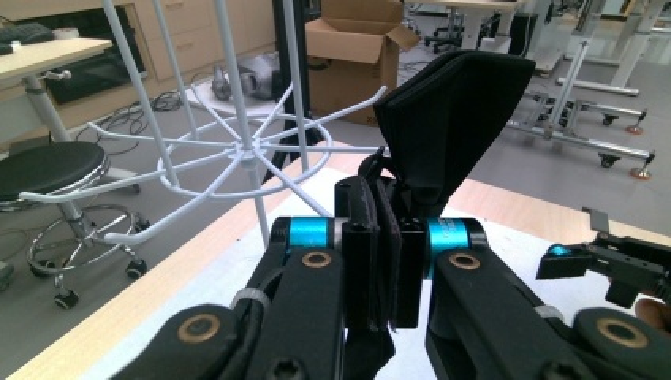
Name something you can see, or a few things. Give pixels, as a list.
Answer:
- black cloth (454, 119)

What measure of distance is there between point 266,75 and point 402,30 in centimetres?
89.0

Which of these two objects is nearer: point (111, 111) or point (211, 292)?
point (211, 292)

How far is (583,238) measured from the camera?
1.474 feet

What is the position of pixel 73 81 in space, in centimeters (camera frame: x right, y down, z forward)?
(-157.8, -65.4, 205.1)

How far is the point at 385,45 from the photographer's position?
1.772m

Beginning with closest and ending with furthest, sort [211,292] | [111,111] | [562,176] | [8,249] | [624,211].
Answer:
[211,292] < [8,249] < [624,211] < [562,176] < [111,111]

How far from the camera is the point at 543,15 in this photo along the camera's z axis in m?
2.782

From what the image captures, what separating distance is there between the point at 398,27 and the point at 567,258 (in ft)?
6.044

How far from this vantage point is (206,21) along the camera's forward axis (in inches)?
104.53

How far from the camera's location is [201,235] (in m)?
0.465

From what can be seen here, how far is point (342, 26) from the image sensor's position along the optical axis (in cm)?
207.4

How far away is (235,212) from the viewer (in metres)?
0.502

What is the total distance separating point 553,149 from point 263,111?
169.7 centimetres

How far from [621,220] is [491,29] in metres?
2.016

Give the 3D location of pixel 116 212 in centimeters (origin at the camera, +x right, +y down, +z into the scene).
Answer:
(-87.8, 9.1, 136.6)

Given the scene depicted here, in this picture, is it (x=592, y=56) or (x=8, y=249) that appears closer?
(x=8, y=249)

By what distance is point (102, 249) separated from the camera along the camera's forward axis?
121.6 centimetres
